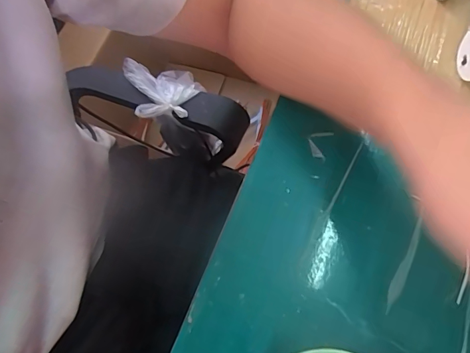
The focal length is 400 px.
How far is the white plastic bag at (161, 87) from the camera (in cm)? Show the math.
Endpoints: (123, 70), (205, 89)
True span ≈ 11.1 cm
Span in pixels = √((205 - 123)² + (89 - 70)²) = 84 px
Distance from the camera = focal length × true span / span in pixels = 400 × 11.1 / 84 = 52.9 cm
